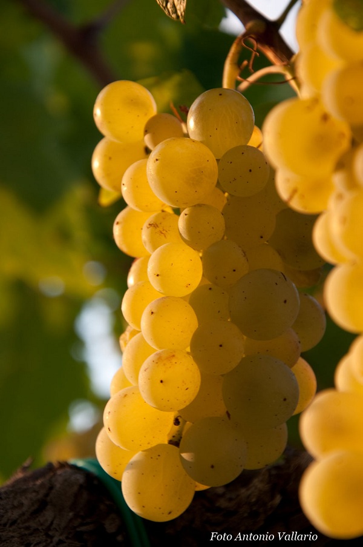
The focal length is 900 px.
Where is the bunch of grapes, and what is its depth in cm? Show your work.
Position in the image: (201, 299)
Edge pixels: (195, 102), (207, 487)
Size in the image = √((207 − 195)² + (487 − 102)²) = 385 px
Physical size ≈ 9.2 cm
Depth = focal length × physical size / size in the image = 900 × 9.2 / 385 = 21.5 cm
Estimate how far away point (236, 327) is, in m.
0.211
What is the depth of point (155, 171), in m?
0.212
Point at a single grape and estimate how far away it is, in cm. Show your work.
Position in the image: (221, 120)
Edge pixels: (187, 119), (254, 120)
Size in the image = √((254 − 187)² + (120 − 119)²) = 67 px
Physical size ≈ 1.6 cm
Depth = focal length × physical size / size in the image = 900 × 1.6 / 67 = 21.5 cm
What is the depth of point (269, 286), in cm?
20.4
